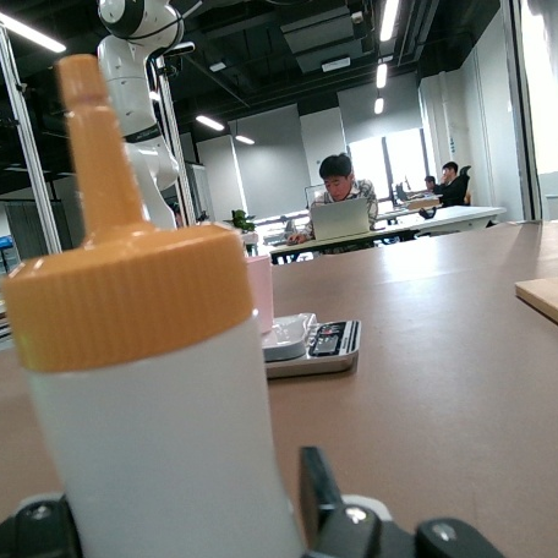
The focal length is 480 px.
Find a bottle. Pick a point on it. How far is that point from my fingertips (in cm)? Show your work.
Where the fingertips would meet: at (214, 468), depth ≈ 16.4 cm
Bottle: at (164, 417), depth ≈ 9.1 cm
Ahead = object depth − fingertip depth = 9.1 − 16.4 = -7.3 cm
Right of the fingertips ≈ -0.5 cm
Down from the fingertips ≈ -3.6 cm
Distance = √(ahead² + right² + down²) = √((-7.3)² + (-0.5)² + (-3.6)²) = 8.2 cm
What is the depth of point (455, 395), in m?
0.366
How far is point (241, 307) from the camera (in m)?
0.095
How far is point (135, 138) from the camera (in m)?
1.132
